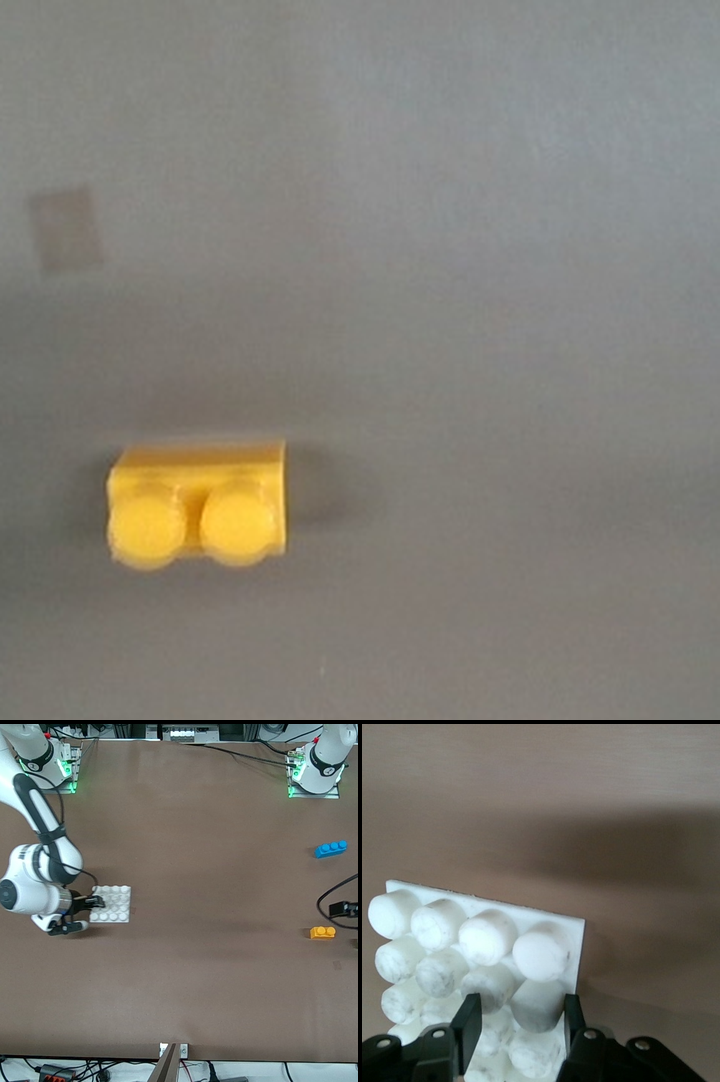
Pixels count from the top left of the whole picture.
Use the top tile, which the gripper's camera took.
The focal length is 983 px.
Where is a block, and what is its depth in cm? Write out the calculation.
Pixel: (198, 508)
Endpoints: (106, 508), (285, 503)
Span in pixels = sqrt((285 - 106)^2 + (508 - 503)^2) = 179 px
True span ≈ 6.3 cm
Depth = focal length * true span / span in pixels = 983 * 6.3 / 179 = 34.6 cm
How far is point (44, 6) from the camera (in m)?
0.344
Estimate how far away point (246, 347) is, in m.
0.377
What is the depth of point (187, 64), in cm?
35.2
